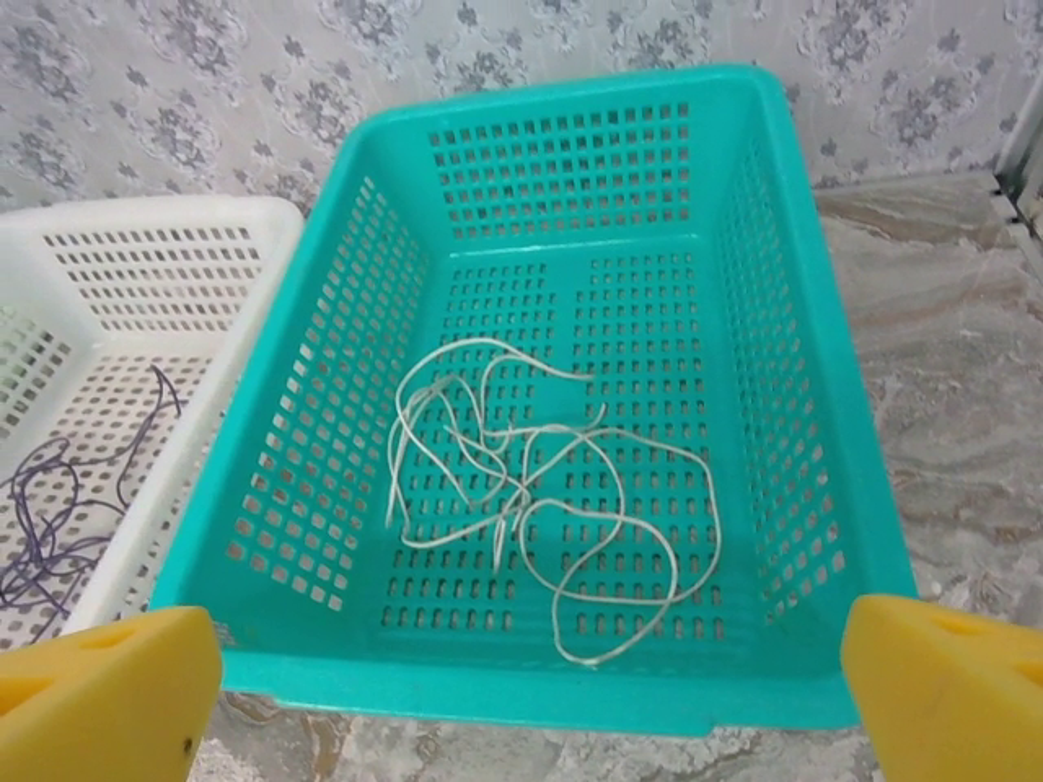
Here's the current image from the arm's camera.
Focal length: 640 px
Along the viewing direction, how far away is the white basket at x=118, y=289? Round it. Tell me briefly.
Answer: Around 45 centimeters.
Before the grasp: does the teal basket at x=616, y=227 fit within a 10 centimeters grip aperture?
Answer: No.
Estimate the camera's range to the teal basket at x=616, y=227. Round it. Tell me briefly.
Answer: Close to 44 centimeters.
